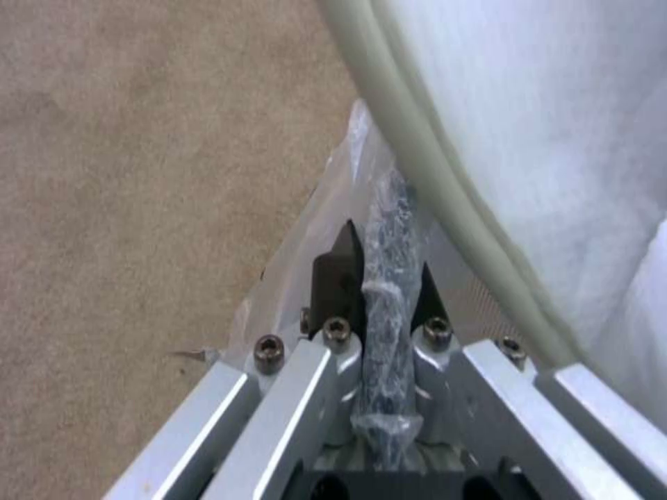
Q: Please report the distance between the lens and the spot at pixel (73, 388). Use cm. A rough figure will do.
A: That's 36 cm.
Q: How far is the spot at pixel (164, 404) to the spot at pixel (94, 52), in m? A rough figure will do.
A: Just about 0.43 m.
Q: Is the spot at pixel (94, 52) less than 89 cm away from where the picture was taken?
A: yes
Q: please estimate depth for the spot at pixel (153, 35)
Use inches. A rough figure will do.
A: The depth is 22 in.
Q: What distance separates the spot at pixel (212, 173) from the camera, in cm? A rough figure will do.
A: The depth is 50 cm.
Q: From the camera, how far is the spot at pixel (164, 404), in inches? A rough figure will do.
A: The camera is 15 in from the spot at pixel (164, 404).
